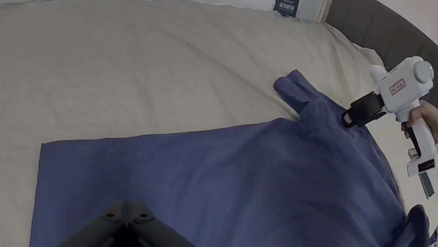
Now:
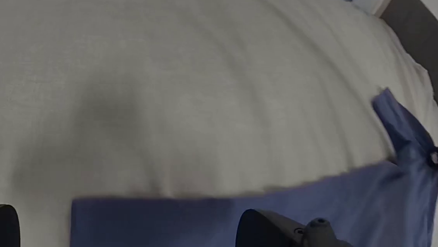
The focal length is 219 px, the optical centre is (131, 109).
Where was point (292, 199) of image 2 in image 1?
[168, 141]
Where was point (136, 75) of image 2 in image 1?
[78, 92]
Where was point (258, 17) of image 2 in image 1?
[166, 51]
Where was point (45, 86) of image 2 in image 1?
[33, 101]
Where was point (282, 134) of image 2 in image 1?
[164, 111]
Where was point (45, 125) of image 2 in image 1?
[32, 117]
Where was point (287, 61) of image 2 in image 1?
[180, 73]
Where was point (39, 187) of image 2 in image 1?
[28, 141]
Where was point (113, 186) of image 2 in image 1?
[63, 137]
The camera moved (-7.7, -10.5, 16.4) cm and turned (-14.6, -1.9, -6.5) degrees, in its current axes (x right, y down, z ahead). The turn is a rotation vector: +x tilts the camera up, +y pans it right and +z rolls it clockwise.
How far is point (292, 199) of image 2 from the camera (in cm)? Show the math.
In image 1: (168, 141)
Lens distortion: too large to triangulate
Estimated depth ≈ 14.6 cm
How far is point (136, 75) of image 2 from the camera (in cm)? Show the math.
In image 1: (78, 92)
Lens distortion: small
Corrected for the turn = (78, 92) rotated by (14.6, 1.9, 6.5) degrees = (88, 28)
Parallax in x = 88 − 136 = -48 px
Pixels from centre = 88 − 131 = -43 px
Depth = (focal length × move right − pixels from centre × move ahead) ÷ parallax = (219 × (-7.7) − (-43) × 16.4) ÷ (-48) = (-1686.3 − (-705.2)) ÷ (-48) = -981.1 ÷ (-48) = 20.4 cm
